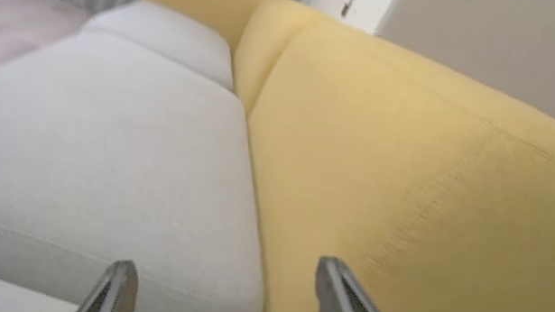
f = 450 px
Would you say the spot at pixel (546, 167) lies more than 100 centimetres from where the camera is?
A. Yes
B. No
B.
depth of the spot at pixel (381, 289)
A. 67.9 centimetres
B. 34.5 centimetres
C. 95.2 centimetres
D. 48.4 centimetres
D.
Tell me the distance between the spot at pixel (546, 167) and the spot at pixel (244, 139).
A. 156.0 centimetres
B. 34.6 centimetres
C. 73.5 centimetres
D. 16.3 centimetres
C.
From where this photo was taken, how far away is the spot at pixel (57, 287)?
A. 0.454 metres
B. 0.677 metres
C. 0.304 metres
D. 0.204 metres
A.
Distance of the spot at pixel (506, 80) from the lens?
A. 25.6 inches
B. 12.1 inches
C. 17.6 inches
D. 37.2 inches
D.
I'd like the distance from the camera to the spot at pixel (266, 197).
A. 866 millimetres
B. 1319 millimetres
A.
